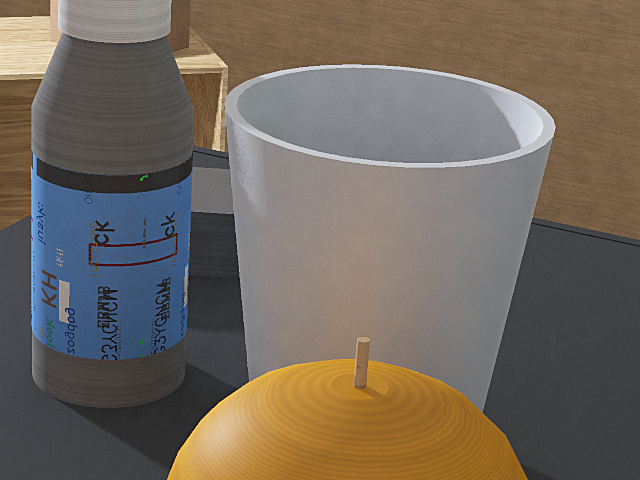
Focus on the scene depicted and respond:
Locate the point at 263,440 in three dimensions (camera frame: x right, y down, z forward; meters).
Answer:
(-0.011, 0.038, 0.320)

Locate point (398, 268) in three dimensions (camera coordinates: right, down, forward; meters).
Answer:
(0.018, 0.007, 0.391)

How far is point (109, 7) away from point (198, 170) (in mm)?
159

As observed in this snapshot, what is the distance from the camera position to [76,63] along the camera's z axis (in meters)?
0.441

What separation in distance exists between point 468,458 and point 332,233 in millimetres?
85

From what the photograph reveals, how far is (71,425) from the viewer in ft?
1.504

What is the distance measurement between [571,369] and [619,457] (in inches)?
2.12

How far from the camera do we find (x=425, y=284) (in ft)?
1.294

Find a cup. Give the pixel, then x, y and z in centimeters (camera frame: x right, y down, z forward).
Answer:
(382,220), at (1.4, -0.4, 38.5)

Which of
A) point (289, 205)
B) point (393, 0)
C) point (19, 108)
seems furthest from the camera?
point (393, 0)

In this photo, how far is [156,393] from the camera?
1.556ft

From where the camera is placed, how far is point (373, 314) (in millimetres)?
397

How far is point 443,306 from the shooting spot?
399 mm

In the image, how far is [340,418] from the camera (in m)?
0.321

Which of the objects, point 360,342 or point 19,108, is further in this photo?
point 19,108

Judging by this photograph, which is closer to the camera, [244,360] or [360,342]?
[360,342]

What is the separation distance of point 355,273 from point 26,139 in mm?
1643

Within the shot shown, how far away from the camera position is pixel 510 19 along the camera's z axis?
4.186 metres
